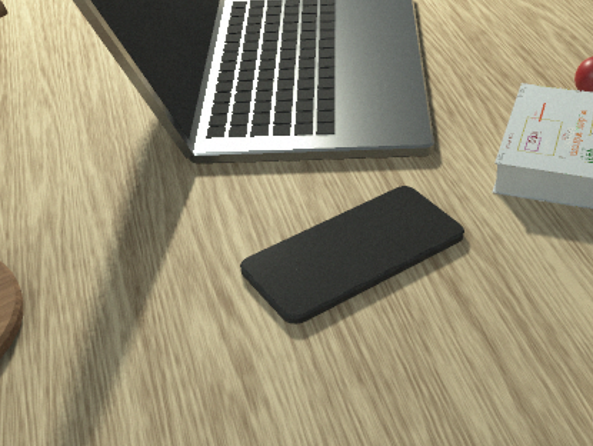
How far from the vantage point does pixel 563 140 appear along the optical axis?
0.714 meters

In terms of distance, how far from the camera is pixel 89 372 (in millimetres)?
598

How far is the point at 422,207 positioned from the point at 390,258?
6.3cm

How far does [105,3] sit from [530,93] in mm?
360

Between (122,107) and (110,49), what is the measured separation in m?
0.150

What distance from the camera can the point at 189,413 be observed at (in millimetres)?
565

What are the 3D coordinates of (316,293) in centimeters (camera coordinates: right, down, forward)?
(1.4, 4.9, 62.8)

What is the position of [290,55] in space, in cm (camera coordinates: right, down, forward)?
(-0.5, -16.4, 88.4)

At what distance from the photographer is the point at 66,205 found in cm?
74.1

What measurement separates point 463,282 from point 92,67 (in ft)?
1.539

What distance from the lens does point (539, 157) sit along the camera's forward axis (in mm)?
698

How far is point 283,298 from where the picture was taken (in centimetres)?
62.7

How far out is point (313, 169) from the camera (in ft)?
2.483

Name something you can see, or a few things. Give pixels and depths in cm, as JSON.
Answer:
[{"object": "phone", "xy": [350, 253], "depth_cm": 65.8}]

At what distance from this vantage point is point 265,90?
837mm
